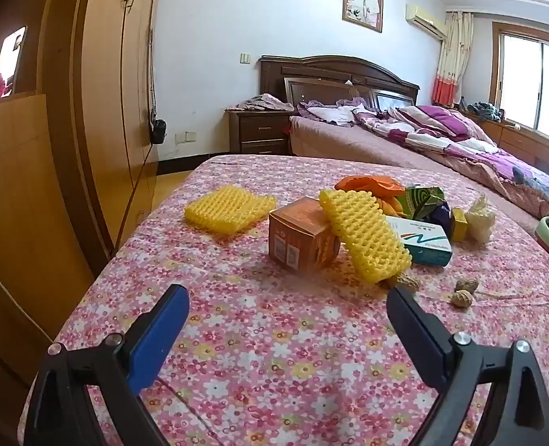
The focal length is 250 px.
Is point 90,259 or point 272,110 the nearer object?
point 90,259

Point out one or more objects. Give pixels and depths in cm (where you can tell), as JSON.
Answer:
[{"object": "pink flowered cloth", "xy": [293, 354], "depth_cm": 13.5}, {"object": "white-teal box", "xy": [423, 243], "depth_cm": 20.0}, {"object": "orange box", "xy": [303, 239], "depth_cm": 17.6}, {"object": "wooden wardrobe", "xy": [103, 92], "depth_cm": 47.4}, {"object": "yellow foam net", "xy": [363, 233]}]

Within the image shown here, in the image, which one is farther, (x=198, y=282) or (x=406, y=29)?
(x=406, y=29)

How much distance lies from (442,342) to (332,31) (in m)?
2.661

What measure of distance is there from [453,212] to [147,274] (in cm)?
33.9

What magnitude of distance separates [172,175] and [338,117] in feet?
4.780

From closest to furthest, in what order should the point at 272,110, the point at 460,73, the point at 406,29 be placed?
1. the point at 272,110
2. the point at 406,29
3. the point at 460,73

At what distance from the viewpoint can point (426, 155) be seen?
107.2cm

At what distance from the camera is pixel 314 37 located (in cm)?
182.6

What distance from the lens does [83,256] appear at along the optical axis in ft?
1.497

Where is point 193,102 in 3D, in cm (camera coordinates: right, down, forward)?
(-68.1, -98.2, 178.4)

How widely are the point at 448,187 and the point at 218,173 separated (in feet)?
1.418

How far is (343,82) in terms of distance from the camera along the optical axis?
2112 mm

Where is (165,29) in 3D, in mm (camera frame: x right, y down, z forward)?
(-900, -1520, 1367)

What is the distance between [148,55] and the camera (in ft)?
3.810

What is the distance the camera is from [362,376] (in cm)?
11.9

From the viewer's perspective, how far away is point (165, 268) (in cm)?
19.7

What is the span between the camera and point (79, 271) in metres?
0.422
